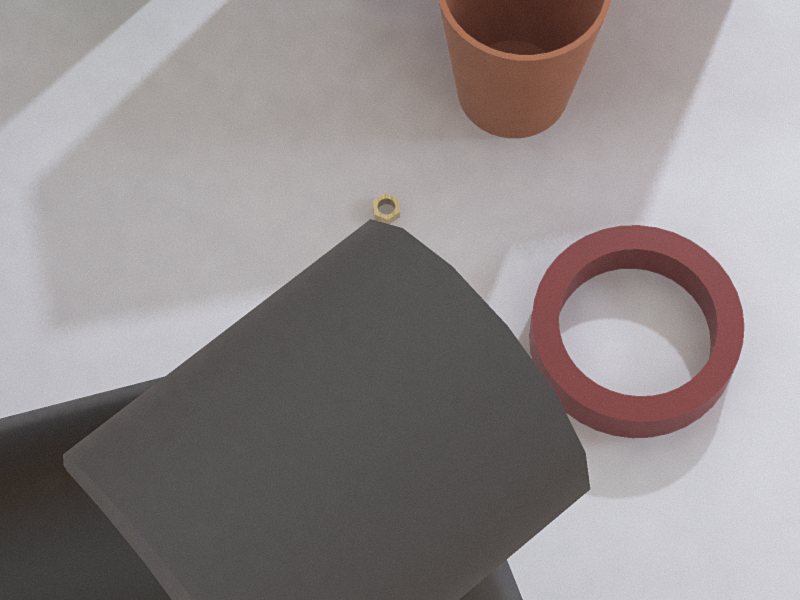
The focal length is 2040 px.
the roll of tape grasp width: 10.1 centimetres
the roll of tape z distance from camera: 99.8 centimetres
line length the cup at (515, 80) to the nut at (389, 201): 10.0 centimetres
